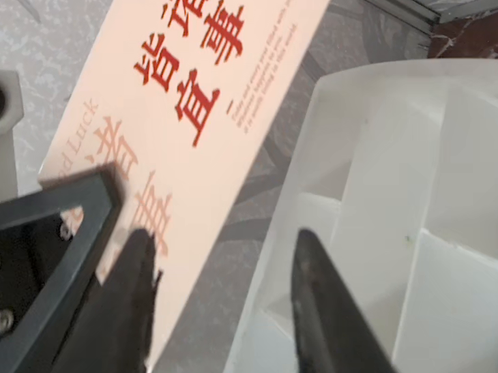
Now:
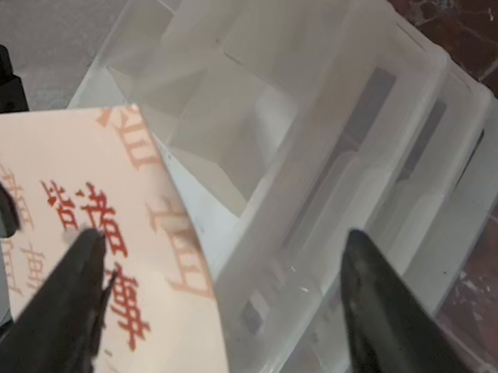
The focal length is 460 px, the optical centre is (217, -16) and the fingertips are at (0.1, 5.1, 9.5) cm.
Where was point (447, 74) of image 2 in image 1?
out of view
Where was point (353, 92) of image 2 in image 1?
out of view
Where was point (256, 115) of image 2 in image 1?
out of view
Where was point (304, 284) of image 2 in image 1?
out of view
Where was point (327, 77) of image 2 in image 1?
out of view
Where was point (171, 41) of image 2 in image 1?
[344, 241]
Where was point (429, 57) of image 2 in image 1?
out of view
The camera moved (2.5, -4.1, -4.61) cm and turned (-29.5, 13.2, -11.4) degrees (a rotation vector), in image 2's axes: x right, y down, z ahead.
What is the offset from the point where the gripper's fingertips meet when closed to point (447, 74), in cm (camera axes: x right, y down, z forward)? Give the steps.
Match in image 1: out of view, so can't triangulate
Estimated depth ≈ 28.7 cm
Right of the camera ≈ 14.4 cm
Down from the camera ≈ 5.2 cm
Offset = (right, down, depth) − fingertips = (14.4, 5.2, 28.7) − (0.1, 5.1, 9.5) = (14.3, 0.1, 19.2) cm
Between the fingers? no
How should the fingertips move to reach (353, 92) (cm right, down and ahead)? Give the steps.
Match in image 1: out of view, so can't triangulate
Estimated depth ≈ 25.0 cm
Right of the camera ≈ 7.4 cm
Down from the camera ≈ 5.4 cm
Offset = (right, down, depth) − fingertips = (7.4, 5.4, 25.0) − (0.1, 5.1, 9.5) = (7.3, 0.3, 15.5) cm
Between the fingers? no
